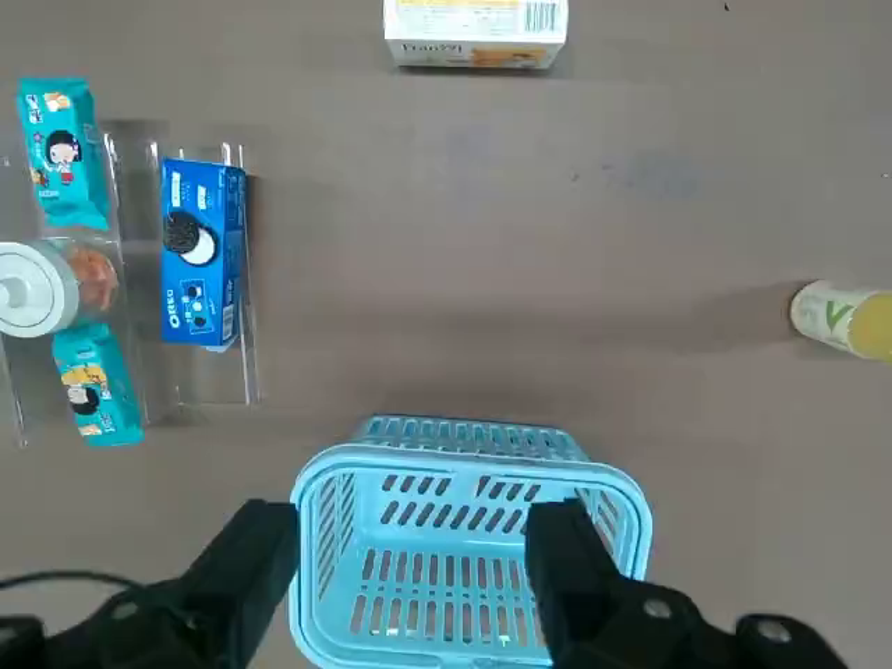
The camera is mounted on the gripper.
**Question:** If I push the metal lid from its left side, will it move toward the centre or away from the centre of the photo?
**Answer:** toward the centre

**Question:** If this photo were rotated 180 degrees, which would then sit nearer the bottom edge, the metal lid or the teal snack packet at pixel column 63, row 142?
**Answer:** the teal snack packet

